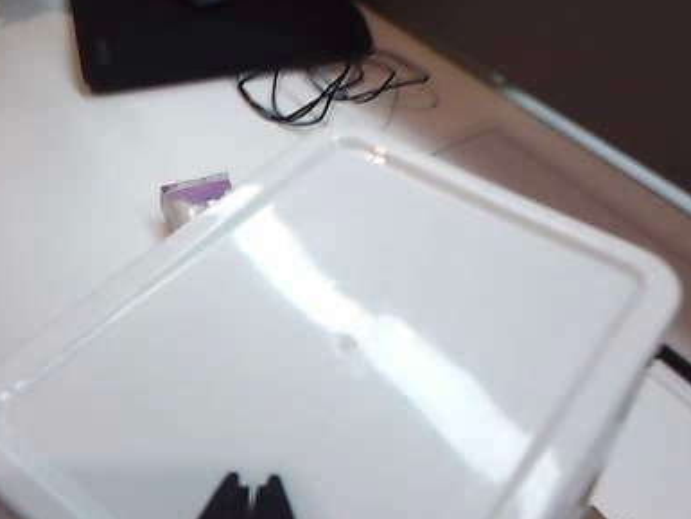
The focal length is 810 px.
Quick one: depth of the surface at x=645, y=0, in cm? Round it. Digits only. 58
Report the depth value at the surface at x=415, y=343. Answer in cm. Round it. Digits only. 22
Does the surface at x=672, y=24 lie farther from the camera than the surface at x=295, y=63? No.
